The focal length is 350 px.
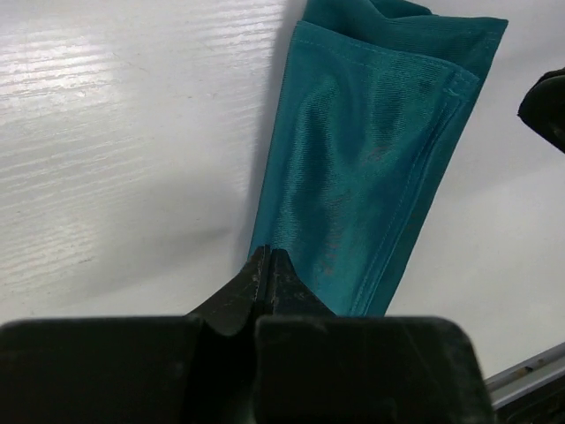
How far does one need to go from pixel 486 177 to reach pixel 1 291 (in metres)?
0.268

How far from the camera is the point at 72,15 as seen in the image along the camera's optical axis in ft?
0.410

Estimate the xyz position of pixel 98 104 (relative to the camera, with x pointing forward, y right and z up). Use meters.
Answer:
(0.137, -0.075, 0.045)

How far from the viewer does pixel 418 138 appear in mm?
162

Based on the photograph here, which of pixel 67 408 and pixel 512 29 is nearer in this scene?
pixel 67 408

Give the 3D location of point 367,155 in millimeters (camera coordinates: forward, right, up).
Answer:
(163, 39, 29)

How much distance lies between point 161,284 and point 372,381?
6.36 inches

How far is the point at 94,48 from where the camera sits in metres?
0.130

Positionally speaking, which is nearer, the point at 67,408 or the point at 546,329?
the point at 67,408

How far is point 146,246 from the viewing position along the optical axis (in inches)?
6.47

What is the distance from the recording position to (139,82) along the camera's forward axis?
0.139m

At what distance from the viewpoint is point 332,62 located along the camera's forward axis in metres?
0.146

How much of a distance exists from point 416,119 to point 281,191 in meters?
0.070

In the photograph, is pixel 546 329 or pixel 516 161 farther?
pixel 546 329

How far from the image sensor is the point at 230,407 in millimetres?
60

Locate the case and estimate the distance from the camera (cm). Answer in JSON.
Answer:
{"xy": [371, 168], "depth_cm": 16.6}

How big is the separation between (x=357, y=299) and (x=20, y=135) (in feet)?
0.579

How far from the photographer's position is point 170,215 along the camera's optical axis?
0.163m
